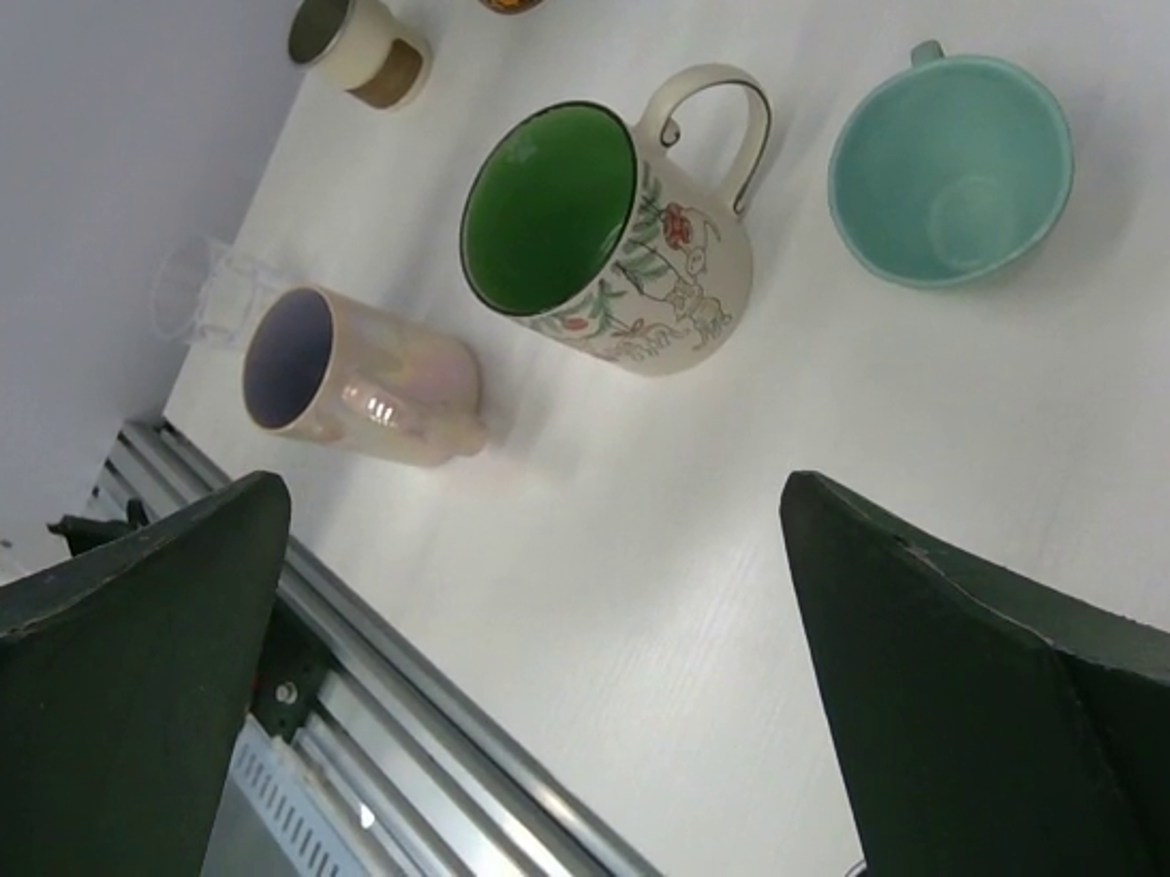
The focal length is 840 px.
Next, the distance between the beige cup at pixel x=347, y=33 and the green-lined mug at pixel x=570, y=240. 0.264 m
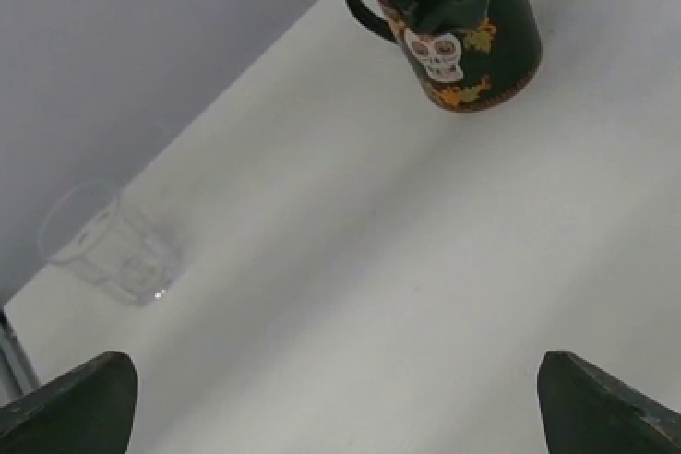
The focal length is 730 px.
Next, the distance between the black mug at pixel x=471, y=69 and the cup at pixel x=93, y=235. 0.331 m
